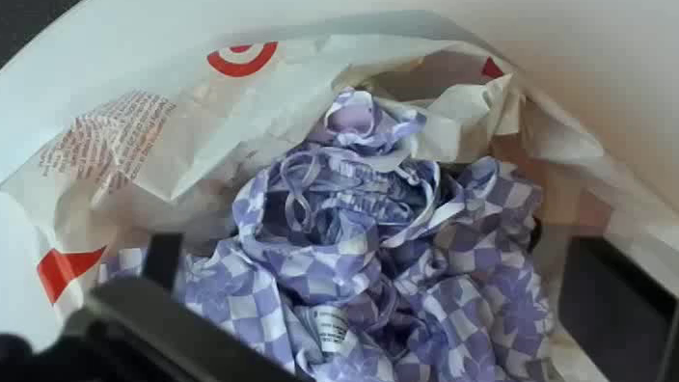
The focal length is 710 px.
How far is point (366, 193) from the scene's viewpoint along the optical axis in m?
0.40

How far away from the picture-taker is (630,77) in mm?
445

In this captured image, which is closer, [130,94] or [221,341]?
[221,341]

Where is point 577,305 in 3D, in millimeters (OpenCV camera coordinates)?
(52, 25, 166)

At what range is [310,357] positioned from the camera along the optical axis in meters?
0.38

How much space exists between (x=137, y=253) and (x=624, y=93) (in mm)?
311

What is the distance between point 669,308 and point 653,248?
0.39 m

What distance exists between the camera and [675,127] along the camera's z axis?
0.46 metres

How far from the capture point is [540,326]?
16.43 inches

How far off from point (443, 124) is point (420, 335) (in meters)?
0.11

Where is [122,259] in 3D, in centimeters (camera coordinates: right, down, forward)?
(-13.4, 4.2, 42.5)

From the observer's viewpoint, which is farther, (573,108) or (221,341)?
(573,108)

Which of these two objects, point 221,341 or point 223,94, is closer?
point 221,341

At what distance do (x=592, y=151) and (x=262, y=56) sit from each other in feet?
0.65

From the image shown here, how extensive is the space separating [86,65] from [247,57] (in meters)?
0.10

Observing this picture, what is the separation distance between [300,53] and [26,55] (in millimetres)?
176

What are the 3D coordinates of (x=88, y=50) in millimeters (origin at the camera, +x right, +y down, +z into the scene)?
(-156, -88, 422)

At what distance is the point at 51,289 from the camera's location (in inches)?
17.57

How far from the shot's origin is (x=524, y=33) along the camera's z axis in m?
0.43

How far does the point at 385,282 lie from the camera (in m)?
0.39

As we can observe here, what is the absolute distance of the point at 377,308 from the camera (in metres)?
0.39
